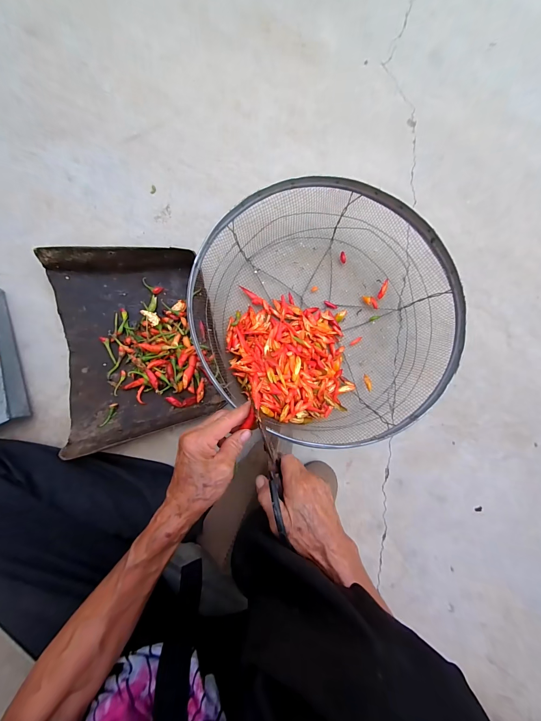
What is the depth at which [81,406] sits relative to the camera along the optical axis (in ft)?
1.657

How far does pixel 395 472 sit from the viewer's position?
0.568 metres

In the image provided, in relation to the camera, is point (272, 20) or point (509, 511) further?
point (272, 20)

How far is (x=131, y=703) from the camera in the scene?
10.42 inches

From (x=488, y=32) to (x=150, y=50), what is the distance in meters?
0.808

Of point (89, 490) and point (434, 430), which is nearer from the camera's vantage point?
point (89, 490)

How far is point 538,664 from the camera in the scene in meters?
0.549

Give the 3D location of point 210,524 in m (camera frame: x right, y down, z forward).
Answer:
(-0.094, 0.259, 0.464)

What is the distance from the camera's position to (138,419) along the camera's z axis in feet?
1.673

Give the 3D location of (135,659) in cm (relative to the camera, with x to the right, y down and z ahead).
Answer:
(-14.5, 32.3, 31.6)

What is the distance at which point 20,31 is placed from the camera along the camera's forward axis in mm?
570

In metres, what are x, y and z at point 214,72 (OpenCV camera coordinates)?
(-0.118, -0.603, 0.615)

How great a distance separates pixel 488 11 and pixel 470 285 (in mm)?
713

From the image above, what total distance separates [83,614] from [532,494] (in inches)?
30.65

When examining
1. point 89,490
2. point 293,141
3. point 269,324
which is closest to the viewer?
point 89,490

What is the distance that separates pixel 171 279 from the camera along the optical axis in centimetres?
56.4

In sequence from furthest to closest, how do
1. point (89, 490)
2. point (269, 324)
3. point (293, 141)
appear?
1. point (293, 141)
2. point (269, 324)
3. point (89, 490)

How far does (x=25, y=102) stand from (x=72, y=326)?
43.8 centimetres

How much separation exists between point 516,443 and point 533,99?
81.1 centimetres

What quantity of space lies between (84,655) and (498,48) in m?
1.343

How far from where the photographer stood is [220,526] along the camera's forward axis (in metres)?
0.454

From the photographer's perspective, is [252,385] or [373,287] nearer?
[252,385]

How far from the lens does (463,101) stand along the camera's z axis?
68.7 cm
